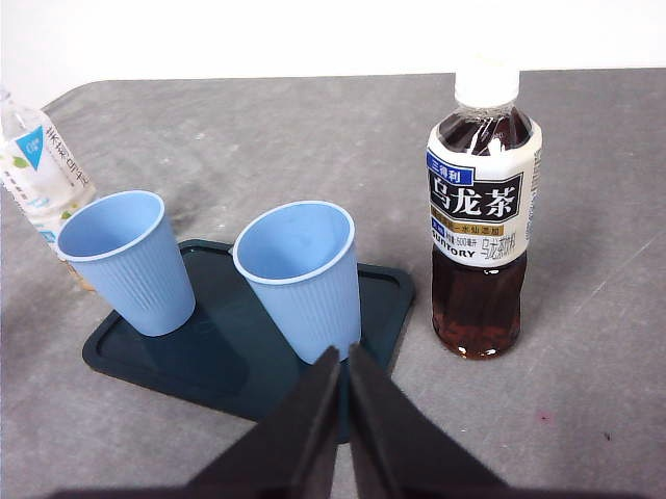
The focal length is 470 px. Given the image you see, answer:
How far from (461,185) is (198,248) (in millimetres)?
331

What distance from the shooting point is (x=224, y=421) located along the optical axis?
1.124 ft

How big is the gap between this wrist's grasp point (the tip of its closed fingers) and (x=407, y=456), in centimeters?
5.1

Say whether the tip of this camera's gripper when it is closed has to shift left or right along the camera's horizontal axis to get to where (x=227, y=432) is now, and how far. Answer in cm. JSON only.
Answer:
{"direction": "left", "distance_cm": 8.2}

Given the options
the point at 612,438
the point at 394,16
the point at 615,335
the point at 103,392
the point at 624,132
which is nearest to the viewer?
the point at 612,438

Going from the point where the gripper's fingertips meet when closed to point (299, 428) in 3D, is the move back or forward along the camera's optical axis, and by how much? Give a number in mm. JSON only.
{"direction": "back", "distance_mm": 42}

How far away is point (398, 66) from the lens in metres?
0.710

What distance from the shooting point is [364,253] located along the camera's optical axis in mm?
446

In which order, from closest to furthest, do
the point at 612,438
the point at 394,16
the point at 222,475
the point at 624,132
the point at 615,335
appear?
the point at 222,475, the point at 612,438, the point at 615,335, the point at 624,132, the point at 394,16

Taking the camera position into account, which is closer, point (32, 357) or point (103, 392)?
point (103, 392)

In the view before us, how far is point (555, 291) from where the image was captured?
373 millimetres

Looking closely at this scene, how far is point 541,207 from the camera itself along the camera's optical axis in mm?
447

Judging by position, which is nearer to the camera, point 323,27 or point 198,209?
point 198,209

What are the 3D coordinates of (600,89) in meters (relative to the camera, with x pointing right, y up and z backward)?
(0.321, 0.196, -0.583)

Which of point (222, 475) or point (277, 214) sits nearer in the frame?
point (222, 475)

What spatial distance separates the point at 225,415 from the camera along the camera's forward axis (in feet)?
1.136

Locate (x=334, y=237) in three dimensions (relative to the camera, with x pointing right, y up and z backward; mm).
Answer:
(-5, 8, -339)

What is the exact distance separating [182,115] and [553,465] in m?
0.694

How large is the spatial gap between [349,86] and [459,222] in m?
0.525

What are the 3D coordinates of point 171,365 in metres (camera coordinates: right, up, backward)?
(-0.139, -0.096, -0.384)

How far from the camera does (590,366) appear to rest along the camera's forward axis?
0.322 meters

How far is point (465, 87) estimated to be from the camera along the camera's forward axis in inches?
8.58

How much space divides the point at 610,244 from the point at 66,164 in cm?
48.0

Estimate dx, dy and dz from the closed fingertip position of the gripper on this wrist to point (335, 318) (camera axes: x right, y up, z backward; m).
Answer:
(-0.005, -0.018, -0.195)

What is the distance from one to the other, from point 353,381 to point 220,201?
0.485 m

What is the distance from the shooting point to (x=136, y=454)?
1.101 feet

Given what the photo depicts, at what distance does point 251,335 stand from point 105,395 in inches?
4.84
